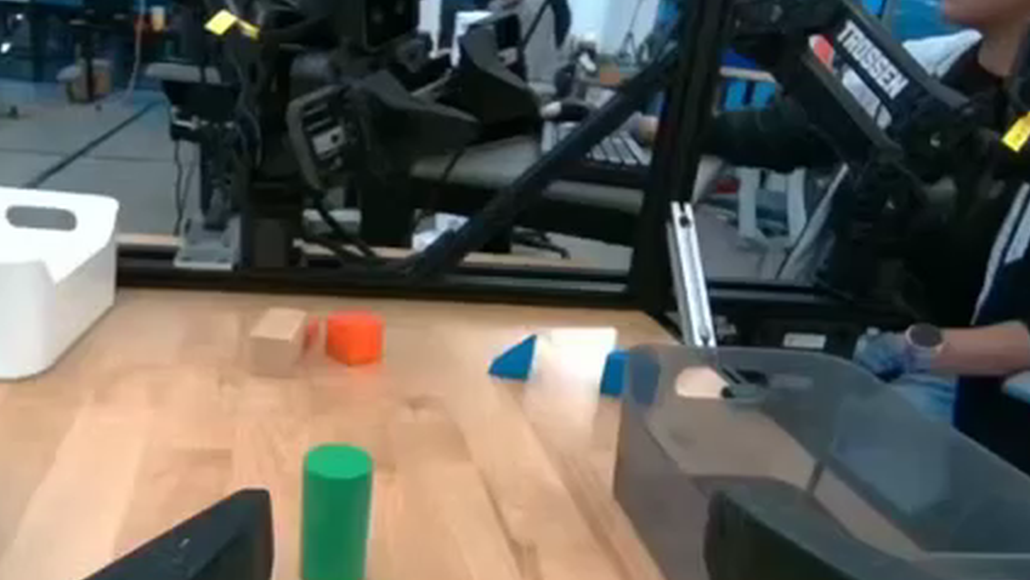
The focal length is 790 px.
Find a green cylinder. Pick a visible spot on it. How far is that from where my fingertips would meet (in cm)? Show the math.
Where the fingertips would meet: pixel (485, 538), depth ≈ 11.0 cm
Green cylinder: pixel (338, 464), depth ≈ 32.9 cm
Ahead = object depth − fingertip depth = 32.9 − 11.0 = 21.9 cm
Right of the fingertips ≈ -4.1 cm
Down from the fingertips ≈ 0.8 cm
Straight-line distance = √(ahead² + right² + down²) = √(21.9² + (-4.1)² + 0.8²) = 22.3 cm
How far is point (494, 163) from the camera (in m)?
1.044
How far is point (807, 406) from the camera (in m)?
0.453
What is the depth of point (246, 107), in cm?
61.4
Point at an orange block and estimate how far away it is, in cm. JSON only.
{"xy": [353, 328], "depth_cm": 56.9}
